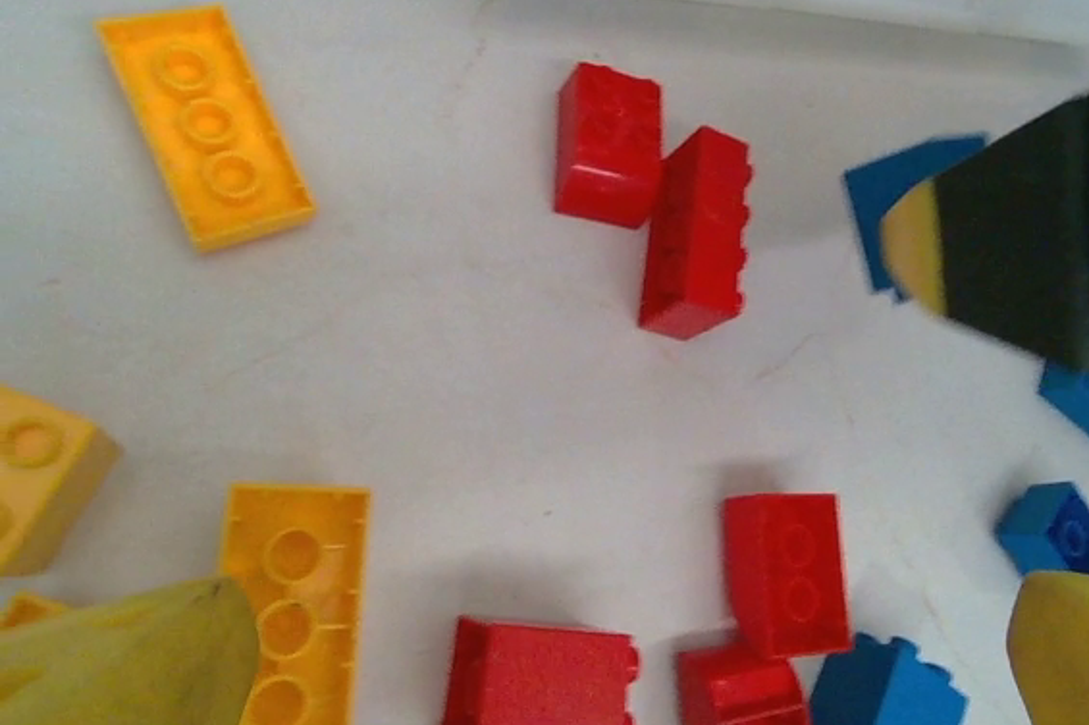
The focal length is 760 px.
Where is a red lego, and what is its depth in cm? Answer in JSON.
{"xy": [781, 537], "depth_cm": 23.3}
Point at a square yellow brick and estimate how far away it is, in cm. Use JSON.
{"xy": [58, 457], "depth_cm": 14.5}
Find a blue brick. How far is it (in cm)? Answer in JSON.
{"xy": [1051, 531], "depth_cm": 28.9}
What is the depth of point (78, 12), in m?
0.202
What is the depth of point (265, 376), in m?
0.200
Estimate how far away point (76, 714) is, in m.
0.068
